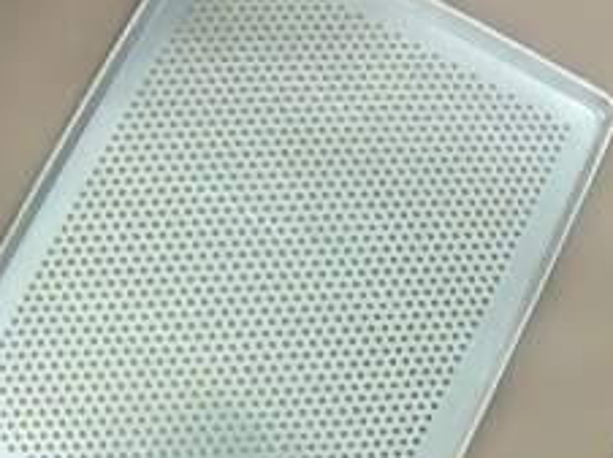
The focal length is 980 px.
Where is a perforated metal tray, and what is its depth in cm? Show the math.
Location: (234, 340)
Edge pixels: (50, 163), (485, 395)
Span in the image = sqrt((485 - 50)^2 + (395 - 163)^2) = 493 px
Physical span: about 30.5 cm
Depth = focal length * physical span / span in the image = 980 * 30.5 / 493 = 60.6 cm
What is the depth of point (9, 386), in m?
0.580
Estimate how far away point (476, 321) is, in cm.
60.2
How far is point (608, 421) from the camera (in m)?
0.603
